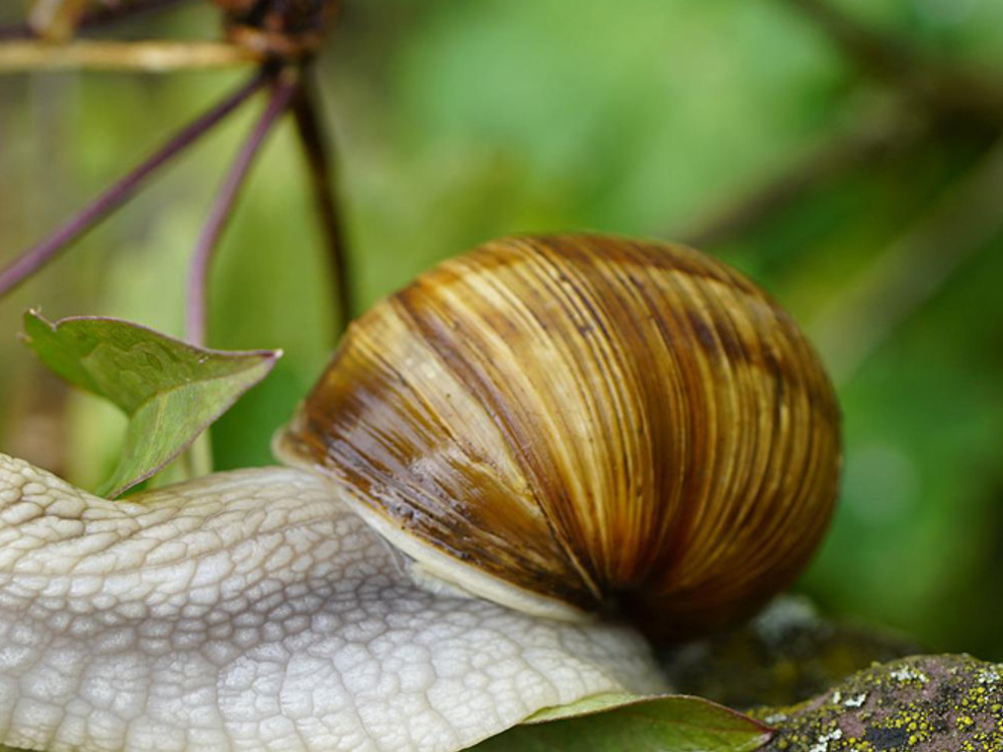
> real length of the brown striped shell seen at (586, 430)?
1.5 inches.
